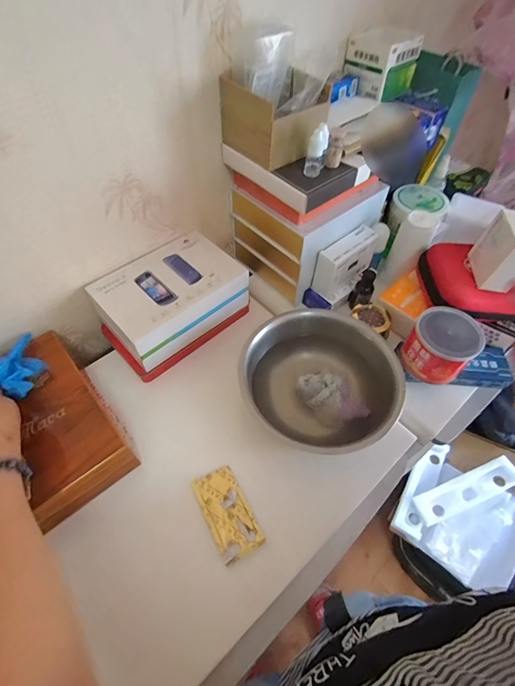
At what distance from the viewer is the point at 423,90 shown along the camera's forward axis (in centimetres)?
61.4

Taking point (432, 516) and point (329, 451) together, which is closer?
point (329, 451)

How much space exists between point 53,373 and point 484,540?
3.896 feet

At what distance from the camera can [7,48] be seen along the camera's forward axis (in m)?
0.300

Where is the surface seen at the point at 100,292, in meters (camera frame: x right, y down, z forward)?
(-0.214, -0.069, 0.485)

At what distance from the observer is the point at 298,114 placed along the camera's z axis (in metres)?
0.442

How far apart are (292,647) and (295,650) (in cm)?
1.2

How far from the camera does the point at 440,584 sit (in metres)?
1.057

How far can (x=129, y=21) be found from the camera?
344 millimetres

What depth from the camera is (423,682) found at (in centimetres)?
22.3

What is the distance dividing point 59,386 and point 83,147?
0.279 metres

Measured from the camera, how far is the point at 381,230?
0.605 meters

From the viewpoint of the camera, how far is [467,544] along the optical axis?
39.96 inches

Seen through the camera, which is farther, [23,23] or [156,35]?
[156,35]

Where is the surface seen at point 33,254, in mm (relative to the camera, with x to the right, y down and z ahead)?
(-268, -105, 426)

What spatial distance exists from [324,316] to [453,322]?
0.585 ft

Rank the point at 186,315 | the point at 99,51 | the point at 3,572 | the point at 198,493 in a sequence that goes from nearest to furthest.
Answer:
the point at 3,572 → the point at 99,51 → the point at 198,493 → the point at 186,315

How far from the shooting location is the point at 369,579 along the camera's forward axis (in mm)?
1198

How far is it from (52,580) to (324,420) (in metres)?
0.328

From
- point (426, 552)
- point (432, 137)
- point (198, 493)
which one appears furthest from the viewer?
point (426, 552)

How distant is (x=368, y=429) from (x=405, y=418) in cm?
7.9

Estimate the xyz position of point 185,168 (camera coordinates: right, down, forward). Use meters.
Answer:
(-0.100, -0.242, 0.493)

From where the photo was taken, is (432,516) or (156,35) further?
(432,516)
